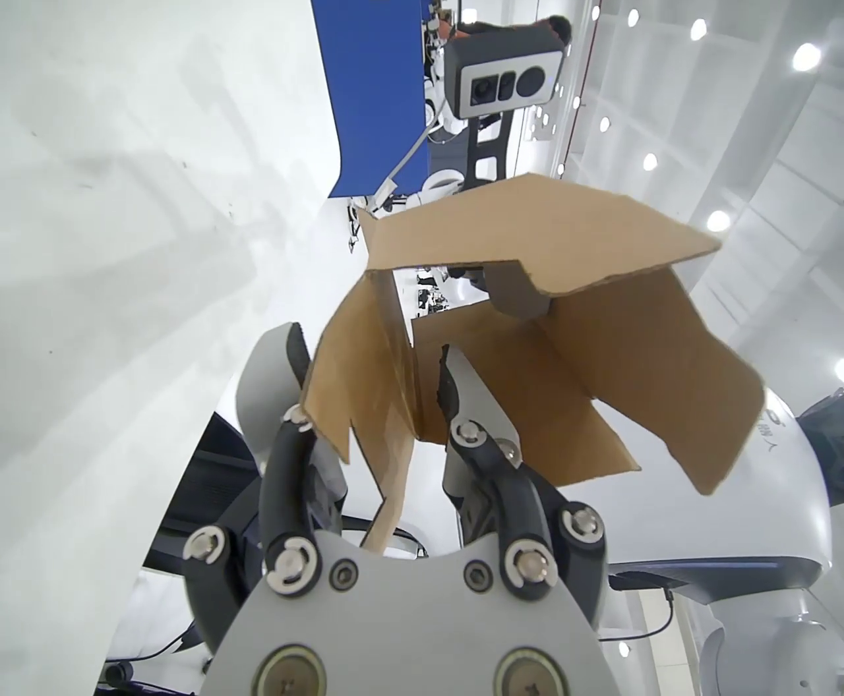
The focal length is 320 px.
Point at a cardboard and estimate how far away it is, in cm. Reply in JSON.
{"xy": [622, 337], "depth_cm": 10.9}
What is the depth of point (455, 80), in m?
0.176
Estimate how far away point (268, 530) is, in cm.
6.5
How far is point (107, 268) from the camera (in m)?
0.162
